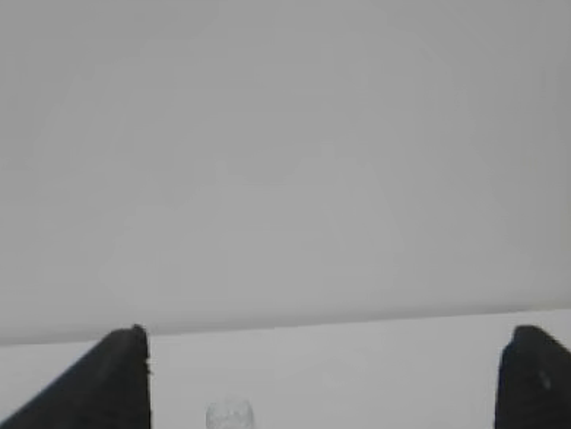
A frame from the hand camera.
distance camera to the spot at pixel [562, 260]:
74.2 cm
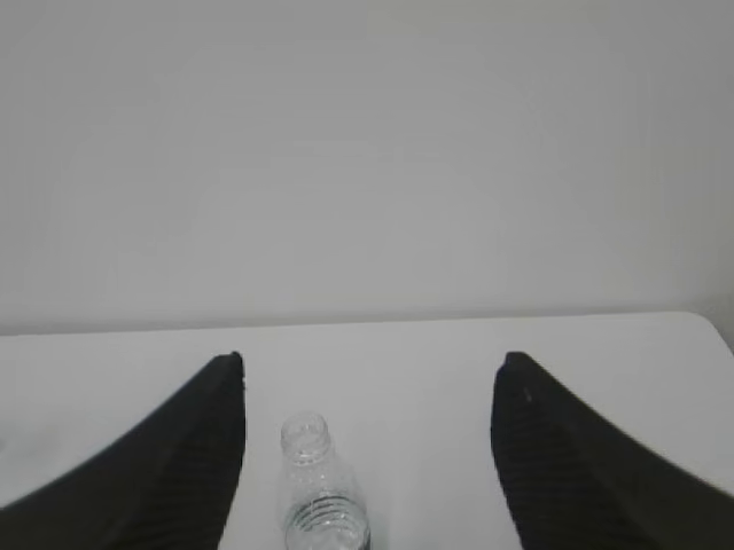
distance camera to the spot at pixel [600, 172]:
55.6 cm
